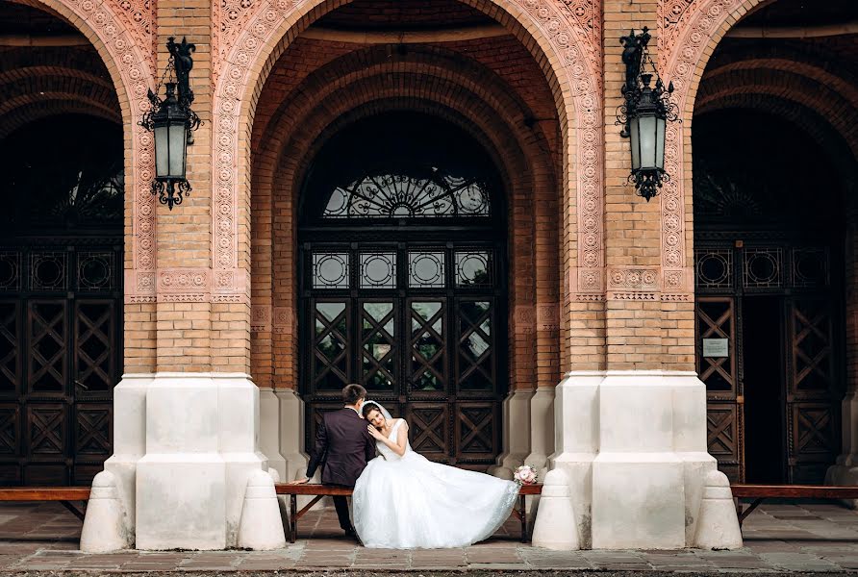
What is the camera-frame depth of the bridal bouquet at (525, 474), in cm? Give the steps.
Opposite edges: (513, 474), (537, 474)
True span parallel to the image plane ~ 23.4 cm
Span in pixels = 537 - 513 = 24 px
Focal length ~ 1210 px
Depth = focal length * true span / span in pixels = 1210 * 23.4 / 24 = 1179.8 cm
